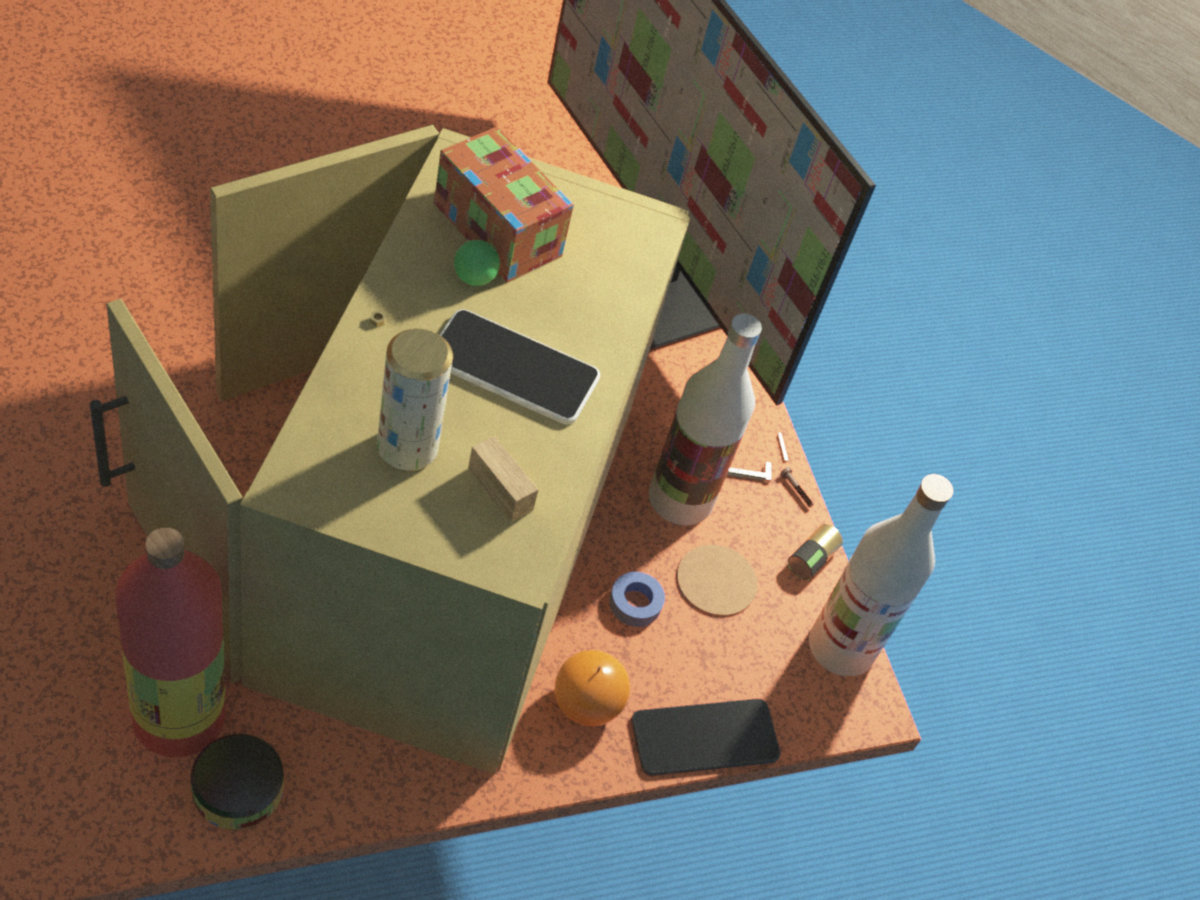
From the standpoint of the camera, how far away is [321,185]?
1588mm

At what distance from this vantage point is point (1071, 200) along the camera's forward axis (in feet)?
10.92

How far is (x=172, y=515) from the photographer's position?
4.979 ft

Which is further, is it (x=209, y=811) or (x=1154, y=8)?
(x=1154, y=8)

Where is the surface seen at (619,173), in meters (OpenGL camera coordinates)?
(0.024, 0.340, -1.964)

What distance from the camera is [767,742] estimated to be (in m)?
1.64

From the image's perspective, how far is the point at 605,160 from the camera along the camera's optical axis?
1.99 m

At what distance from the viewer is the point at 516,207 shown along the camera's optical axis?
1.48 m

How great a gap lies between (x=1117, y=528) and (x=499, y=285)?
1683mm

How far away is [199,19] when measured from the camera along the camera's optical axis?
213.6cm

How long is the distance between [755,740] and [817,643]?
5.28 inches

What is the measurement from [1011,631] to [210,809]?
1.58 metres

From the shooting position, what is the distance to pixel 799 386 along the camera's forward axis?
289.6cm

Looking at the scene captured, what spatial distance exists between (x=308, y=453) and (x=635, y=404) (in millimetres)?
590

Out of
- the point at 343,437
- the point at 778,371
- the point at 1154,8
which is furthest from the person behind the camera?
the point at 1154,8

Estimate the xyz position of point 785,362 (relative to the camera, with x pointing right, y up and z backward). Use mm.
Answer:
(204, 96, -1761)

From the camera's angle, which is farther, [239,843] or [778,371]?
[778,371]
